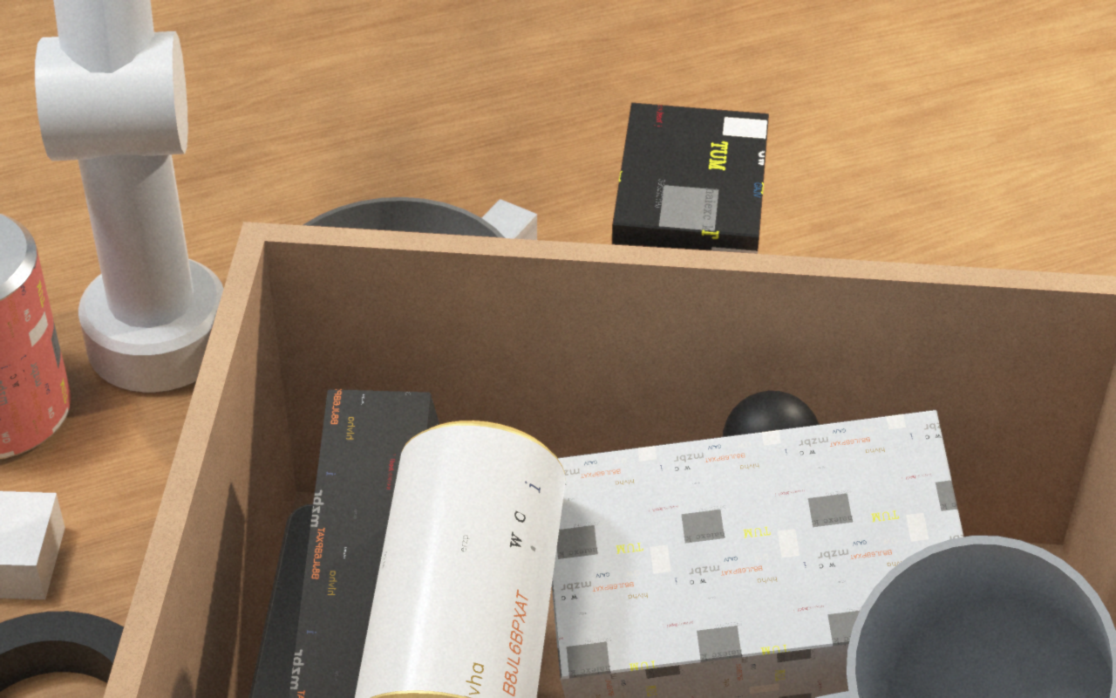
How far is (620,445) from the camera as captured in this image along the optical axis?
0.969 meters

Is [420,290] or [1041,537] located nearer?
[420,290]

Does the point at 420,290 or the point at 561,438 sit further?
the point at 561,438

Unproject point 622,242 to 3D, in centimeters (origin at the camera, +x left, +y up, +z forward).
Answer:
(-2.8, 4.7, 90.6)

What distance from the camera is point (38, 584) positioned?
3.150 feet

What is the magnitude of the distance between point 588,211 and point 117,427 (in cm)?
29.7

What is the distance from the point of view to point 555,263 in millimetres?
890

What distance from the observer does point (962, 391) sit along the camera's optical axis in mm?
924

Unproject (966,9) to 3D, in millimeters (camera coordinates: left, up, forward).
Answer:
(-262, 218, 1311)

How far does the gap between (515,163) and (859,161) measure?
202 mm

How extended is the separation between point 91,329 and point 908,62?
1.758 feet

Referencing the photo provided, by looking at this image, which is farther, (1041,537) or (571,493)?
(1041,537)

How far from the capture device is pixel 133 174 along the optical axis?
97.9 cm

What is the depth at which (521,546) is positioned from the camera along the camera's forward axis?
30.01 inches

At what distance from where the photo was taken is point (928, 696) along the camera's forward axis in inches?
30.08

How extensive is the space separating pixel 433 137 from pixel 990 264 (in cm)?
33.4

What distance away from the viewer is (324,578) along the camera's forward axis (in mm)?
820
